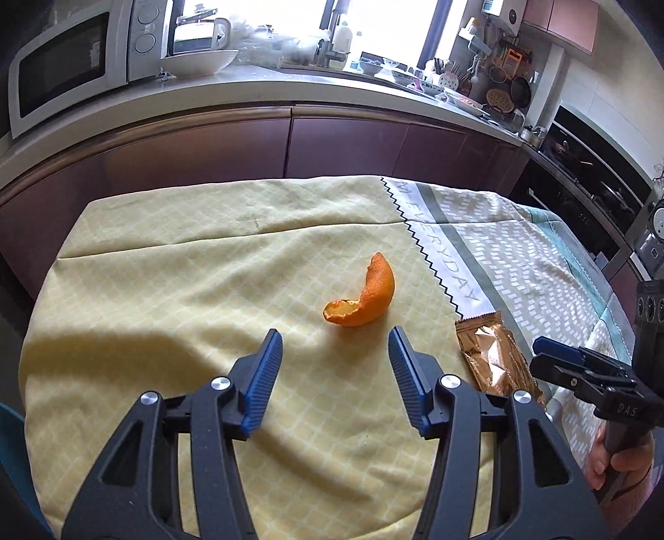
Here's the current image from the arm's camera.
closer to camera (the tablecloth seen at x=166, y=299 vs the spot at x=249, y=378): the spot at x=249, y=378
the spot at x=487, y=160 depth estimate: 0.97 metres
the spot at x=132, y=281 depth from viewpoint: 0.14 metres
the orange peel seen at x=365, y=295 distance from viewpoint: 0.16 metres
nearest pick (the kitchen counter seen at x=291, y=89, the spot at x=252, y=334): the spot at x=252, y=334
